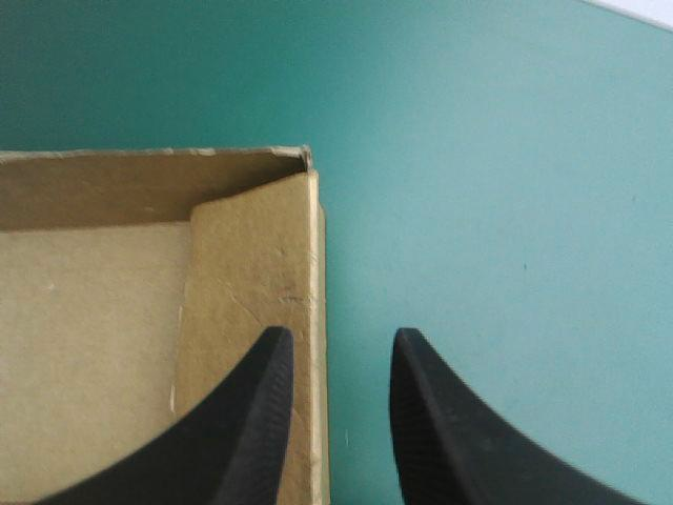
Pixel (154, 57) — depth?
=> 41.0 centimeters
Would you say pixel (363, 294) lies more than 23 centimeters from where the camera is?
=> yep
Where along the depth axis is pixel (394, 432), counting from the camera?
=> 11.3 centimeters
